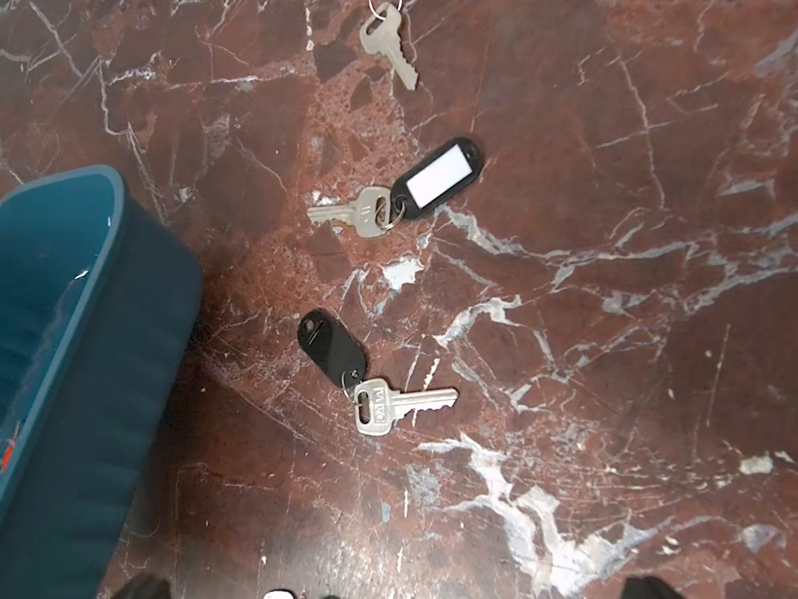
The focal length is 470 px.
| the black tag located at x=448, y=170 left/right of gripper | Right |
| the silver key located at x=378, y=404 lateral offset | Left by 0.9 cm |
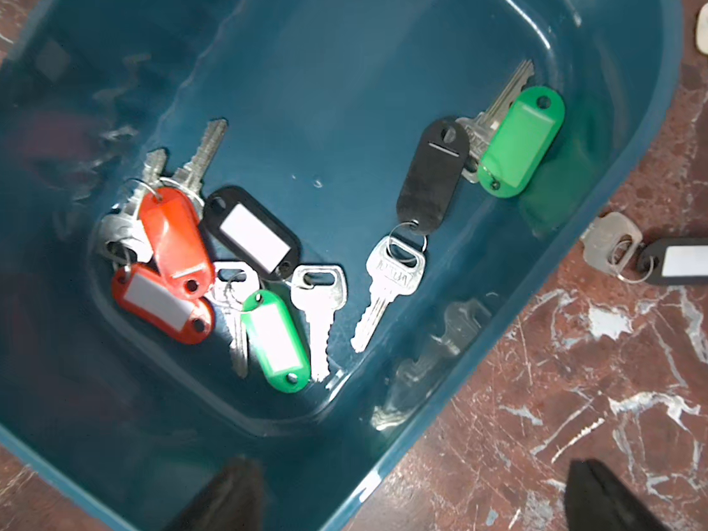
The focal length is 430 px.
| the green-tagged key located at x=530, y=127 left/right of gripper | Right |
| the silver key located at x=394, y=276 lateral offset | Left by 0.9 cm |
